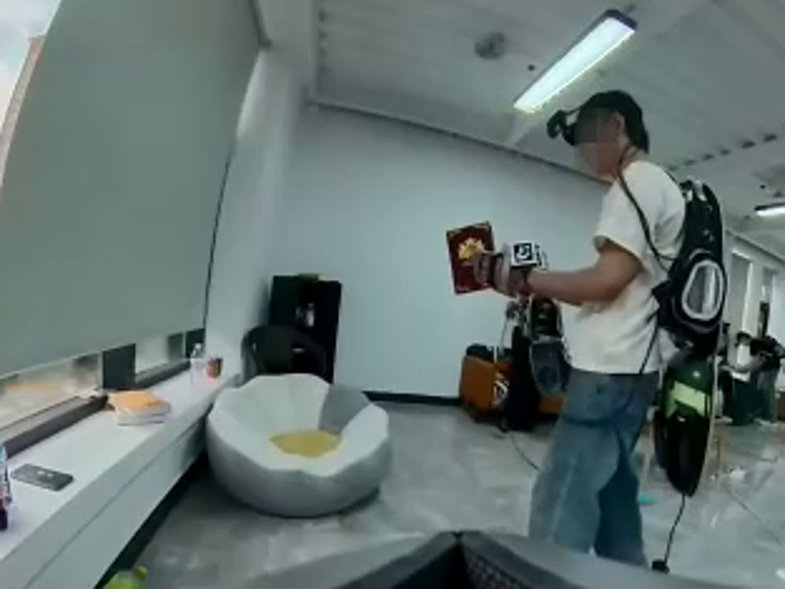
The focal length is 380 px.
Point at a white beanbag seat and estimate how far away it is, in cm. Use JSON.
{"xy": [279, 484], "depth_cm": 133.8}
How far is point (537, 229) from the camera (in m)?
3.716
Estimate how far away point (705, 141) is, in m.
2.842
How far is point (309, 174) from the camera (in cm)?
302.8
